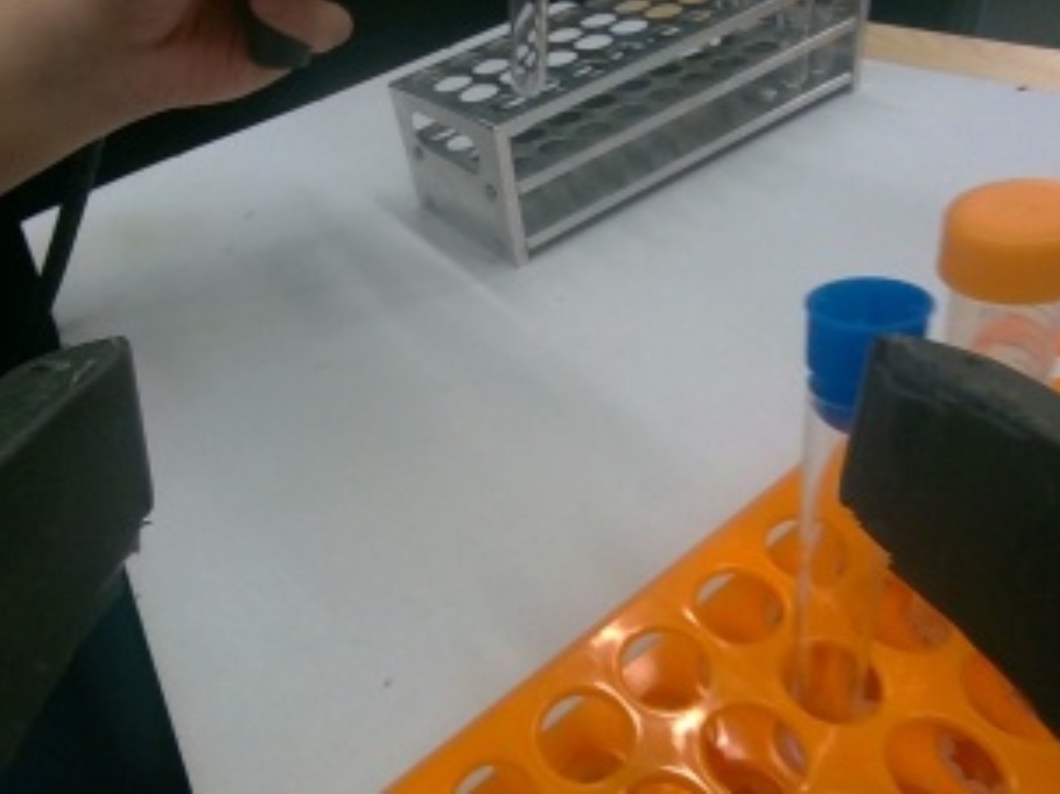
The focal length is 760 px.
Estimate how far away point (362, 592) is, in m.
0.248
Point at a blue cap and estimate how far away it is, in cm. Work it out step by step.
Position in the image: (858, 309)
Endpoints: (809, 386), (892, 281)
Size in pixels = √((892 − 809)² + (386 − 281)²) = 134 px
Actual size ≈ 1.9 cm
Distance = focal length × actual size / size in pixels = 760 × 1.9 / 134 = 10.8 cm
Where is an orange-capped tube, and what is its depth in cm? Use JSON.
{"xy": [1026, 232], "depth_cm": 11.2}
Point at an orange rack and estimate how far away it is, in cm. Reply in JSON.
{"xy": [659, 711], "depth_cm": 15.1}
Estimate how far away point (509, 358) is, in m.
0.321
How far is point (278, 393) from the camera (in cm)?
33.7
